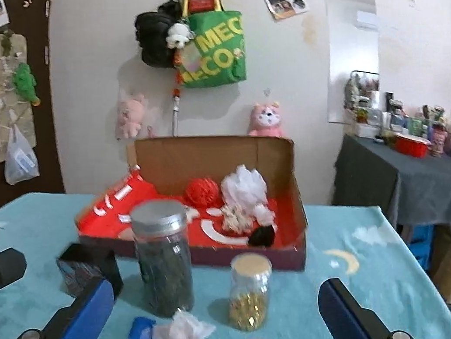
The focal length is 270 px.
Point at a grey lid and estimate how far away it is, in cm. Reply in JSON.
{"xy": [159, 217], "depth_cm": 25.1}
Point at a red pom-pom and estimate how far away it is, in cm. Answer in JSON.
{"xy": [201, 191], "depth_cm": 55.1}
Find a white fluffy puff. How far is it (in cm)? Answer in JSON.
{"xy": [244, 185], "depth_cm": 52.7}
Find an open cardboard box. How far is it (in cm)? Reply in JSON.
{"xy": [297, 198], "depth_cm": 42.6}
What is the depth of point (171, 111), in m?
1.450
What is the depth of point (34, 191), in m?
1.473
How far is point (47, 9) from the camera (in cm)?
124.2
